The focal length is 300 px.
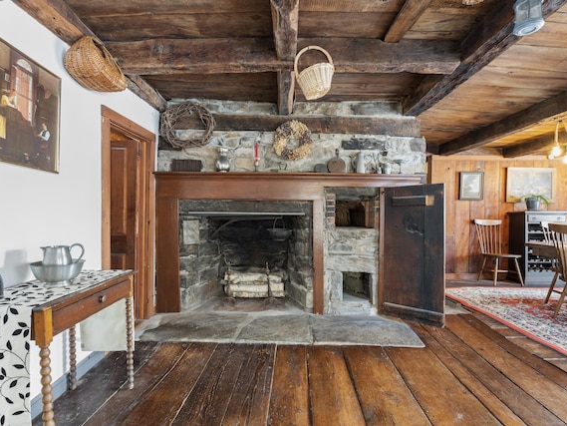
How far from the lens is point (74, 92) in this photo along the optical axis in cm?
199

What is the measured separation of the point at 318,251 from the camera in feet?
10.4

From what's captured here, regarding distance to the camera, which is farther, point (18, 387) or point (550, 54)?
point (550, 54)

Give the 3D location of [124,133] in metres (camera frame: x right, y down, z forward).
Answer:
(-1.41, -0.71, 2.68)

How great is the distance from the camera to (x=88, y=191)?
2.13 metres

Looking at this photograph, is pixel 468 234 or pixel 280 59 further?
pixel 468 234

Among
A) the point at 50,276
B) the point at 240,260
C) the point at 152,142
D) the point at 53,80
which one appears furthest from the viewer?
the point at 240,260

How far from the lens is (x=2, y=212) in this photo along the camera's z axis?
1.47 m

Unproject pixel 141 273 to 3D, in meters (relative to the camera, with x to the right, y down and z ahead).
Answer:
(-1.43, 0.61, 3.02)

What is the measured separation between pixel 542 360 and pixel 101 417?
2948 millimetres

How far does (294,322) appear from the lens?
291 cm

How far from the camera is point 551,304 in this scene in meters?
3.44

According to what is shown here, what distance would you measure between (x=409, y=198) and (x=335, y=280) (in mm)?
1137

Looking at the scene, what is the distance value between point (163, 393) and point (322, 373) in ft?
3.31

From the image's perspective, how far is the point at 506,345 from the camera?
2.47 meters

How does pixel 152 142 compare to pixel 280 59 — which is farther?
pixel 152 142

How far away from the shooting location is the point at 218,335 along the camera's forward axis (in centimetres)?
263

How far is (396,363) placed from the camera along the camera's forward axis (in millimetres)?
2180

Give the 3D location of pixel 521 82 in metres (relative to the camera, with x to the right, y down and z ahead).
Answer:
(2.18, -1.19, 2.75)

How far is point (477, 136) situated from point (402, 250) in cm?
234

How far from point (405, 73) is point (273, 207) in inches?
69.0

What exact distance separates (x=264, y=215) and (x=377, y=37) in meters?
2.04

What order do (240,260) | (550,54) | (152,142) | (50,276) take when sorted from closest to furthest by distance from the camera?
(50,276) < (550,54) < (152,142) < (240,260)
